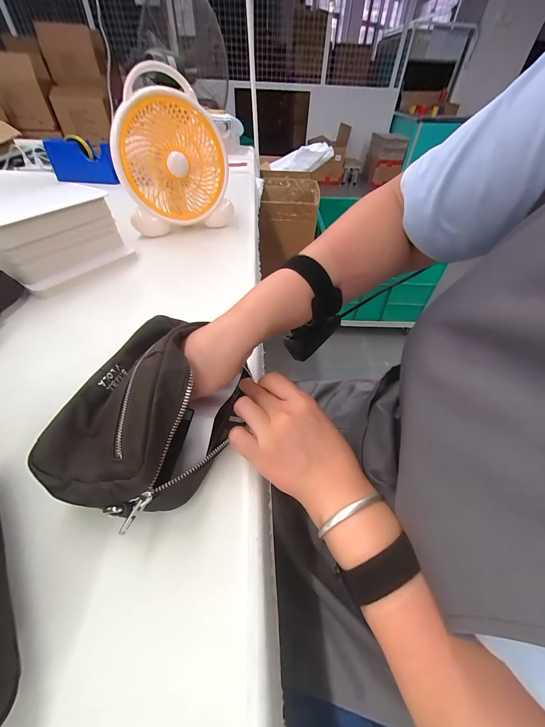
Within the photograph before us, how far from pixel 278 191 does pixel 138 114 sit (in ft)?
3.503

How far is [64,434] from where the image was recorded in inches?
8.47

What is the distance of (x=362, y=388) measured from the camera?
0.483 metres

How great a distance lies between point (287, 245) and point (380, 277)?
1205 millimetres

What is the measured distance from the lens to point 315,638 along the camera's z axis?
0.953ft

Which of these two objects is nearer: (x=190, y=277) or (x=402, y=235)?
(x=402, y=235)

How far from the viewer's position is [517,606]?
10.9cm

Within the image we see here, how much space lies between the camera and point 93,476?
0.200m

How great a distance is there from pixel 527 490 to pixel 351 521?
0.114 meters

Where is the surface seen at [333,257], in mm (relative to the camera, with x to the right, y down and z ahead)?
(58, -101, 257)

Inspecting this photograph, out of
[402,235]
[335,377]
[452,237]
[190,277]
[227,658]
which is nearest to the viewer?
[227,658]

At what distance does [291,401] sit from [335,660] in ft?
0.913

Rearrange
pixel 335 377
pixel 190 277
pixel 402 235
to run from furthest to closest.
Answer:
pixel 335 377, pixel 190 277, pixel 402 235

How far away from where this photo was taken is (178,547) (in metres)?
0.210

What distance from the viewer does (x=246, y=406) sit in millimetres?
236

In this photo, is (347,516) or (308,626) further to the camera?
(308,626)

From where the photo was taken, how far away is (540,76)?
0.166 m

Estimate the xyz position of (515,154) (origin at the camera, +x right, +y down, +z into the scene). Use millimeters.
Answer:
(159, -137, 176)

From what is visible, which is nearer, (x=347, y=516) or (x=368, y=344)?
(x=347, y=516)

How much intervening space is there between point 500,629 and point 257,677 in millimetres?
145

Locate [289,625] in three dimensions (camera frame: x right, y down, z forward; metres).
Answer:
(0.018, 0.289, 0.297)

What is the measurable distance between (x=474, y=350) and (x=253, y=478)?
195 mm

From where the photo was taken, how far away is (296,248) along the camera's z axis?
4.627 ft
